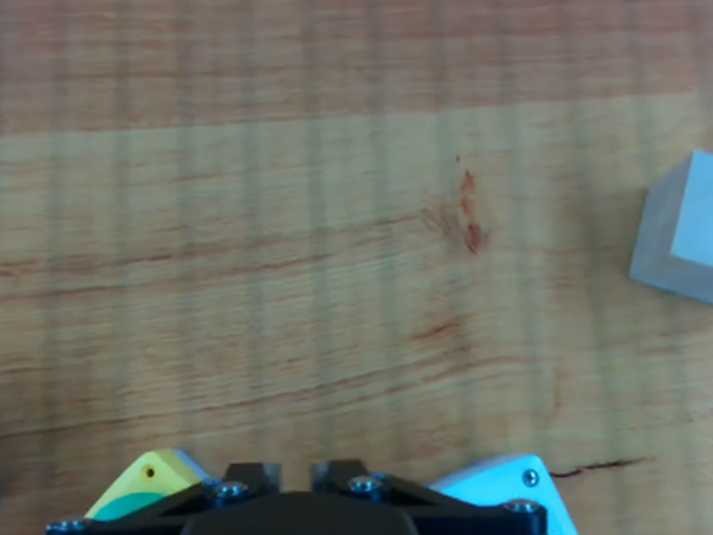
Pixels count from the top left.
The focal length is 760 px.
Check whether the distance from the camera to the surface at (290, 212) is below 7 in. no
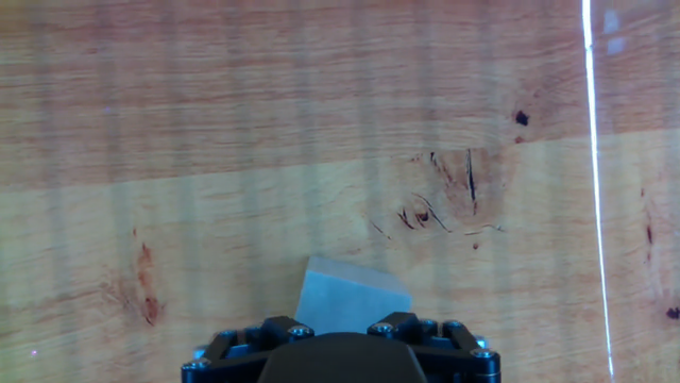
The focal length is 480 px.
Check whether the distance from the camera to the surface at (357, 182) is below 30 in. yes
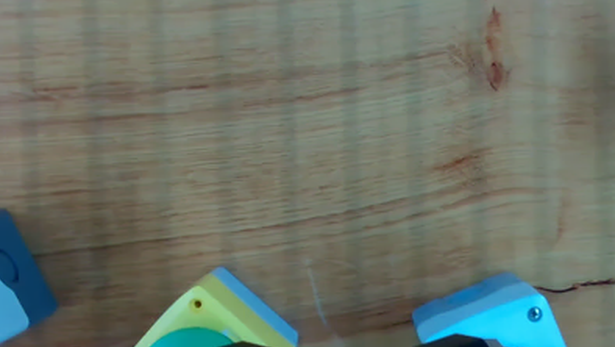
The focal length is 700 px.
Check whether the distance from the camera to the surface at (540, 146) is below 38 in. yes
